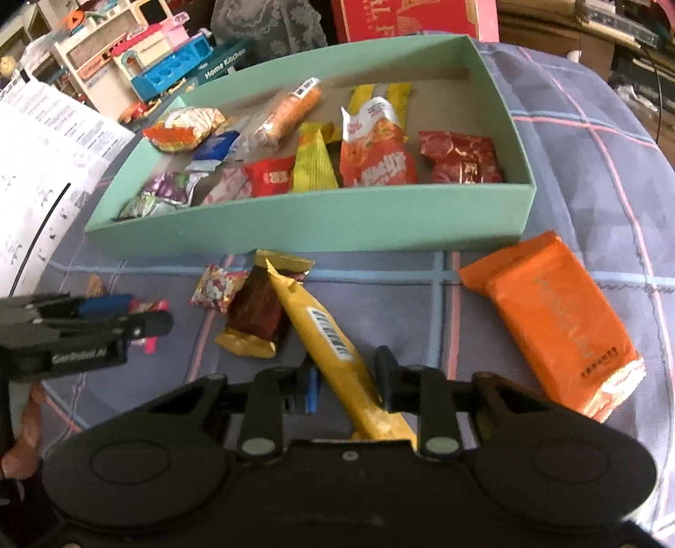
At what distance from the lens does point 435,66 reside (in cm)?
27.4

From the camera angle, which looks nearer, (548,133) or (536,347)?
(536,347)

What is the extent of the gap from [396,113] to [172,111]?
261 mm

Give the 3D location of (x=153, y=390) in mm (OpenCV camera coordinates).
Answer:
(-146, 84, 190)

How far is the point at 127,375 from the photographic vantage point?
0.201 metres

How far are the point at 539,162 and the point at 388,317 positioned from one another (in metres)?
0.172

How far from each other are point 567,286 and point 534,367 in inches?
1.80

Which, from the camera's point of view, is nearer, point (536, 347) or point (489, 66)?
point (536, 347)

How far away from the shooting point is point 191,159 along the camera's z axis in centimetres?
32.1

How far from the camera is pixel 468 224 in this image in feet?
0.531

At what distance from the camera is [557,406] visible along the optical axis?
6.2 centimetres

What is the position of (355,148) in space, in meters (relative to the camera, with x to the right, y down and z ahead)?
(0.005, -0.097, 0.219)

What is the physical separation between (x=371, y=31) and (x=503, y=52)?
328 millimetres

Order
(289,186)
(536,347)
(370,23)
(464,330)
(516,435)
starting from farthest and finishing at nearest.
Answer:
(370,23) → (289,186) → (464,330) → (536,347) → (516,435)

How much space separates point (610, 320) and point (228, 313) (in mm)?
228

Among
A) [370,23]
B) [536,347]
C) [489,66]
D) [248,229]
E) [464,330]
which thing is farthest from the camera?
[370,23]

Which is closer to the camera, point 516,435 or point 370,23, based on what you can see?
point 516,435

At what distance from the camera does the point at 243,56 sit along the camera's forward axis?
32.08 inches

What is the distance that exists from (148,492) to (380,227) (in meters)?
0.164

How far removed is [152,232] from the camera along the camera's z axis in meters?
0.214

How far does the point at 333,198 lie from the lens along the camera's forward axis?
0.521 feet

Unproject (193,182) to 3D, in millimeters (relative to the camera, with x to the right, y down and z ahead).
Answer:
(-142, -87, 251)

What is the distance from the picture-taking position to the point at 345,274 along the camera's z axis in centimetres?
19.8
